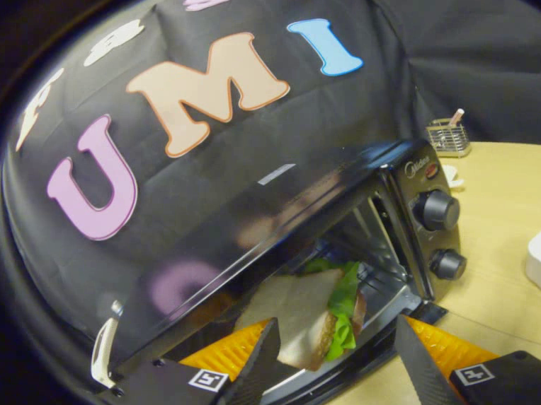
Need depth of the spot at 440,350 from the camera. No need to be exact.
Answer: 62 mm
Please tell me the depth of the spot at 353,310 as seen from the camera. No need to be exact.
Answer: 140 mm
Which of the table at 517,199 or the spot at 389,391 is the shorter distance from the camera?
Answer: The spot at 389,391
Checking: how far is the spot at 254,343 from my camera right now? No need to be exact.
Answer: 102 mm
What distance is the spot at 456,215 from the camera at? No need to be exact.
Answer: 128 mm
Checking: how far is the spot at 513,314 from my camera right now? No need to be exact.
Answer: 97 mm
